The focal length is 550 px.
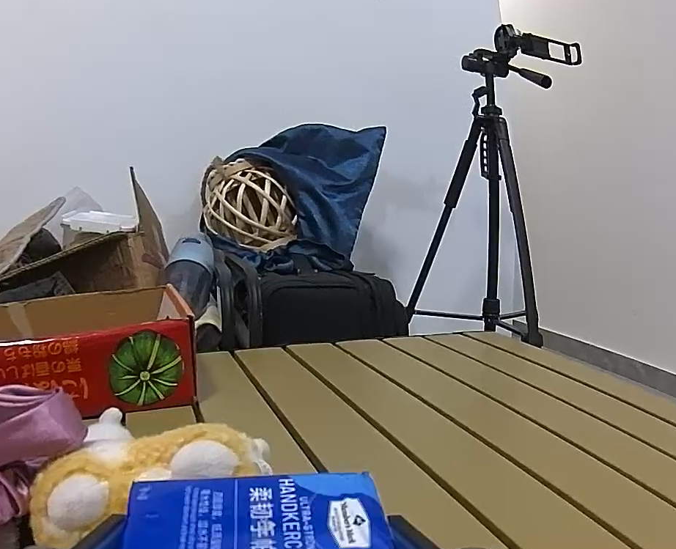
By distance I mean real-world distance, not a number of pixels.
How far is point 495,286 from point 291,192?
450mm

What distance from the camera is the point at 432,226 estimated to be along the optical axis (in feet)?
4.453

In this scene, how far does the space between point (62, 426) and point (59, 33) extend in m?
1.126

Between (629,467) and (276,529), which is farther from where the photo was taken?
(629,467)

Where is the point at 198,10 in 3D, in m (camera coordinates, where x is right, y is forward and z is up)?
(-0.285, 1.109, 0.614)

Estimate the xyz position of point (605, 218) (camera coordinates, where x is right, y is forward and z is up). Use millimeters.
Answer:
(1253, 2349, 320)

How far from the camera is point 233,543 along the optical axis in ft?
0.358

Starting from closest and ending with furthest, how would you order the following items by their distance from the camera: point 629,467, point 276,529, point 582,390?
point 276,529 < point 629,467 < point 582,390

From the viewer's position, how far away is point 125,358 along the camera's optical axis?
1.257 feet

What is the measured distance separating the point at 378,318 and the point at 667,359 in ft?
5.959

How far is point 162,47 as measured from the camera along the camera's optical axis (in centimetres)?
108.8

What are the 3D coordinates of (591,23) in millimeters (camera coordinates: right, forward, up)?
(1237, 2241, 1272)

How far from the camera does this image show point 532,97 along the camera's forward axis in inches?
106.98

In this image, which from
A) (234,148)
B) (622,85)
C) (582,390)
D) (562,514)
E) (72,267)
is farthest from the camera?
(622,85)

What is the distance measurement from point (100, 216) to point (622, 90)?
2.290 meters

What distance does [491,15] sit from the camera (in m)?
1.383

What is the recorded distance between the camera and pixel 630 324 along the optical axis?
2.243 m

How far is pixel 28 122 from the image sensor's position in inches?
39.25

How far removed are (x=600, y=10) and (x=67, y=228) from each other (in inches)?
99.33

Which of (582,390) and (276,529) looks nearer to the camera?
(276,529)

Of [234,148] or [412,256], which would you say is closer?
[234,148]

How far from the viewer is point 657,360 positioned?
6.860 feet

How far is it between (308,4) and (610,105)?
1.686 meters
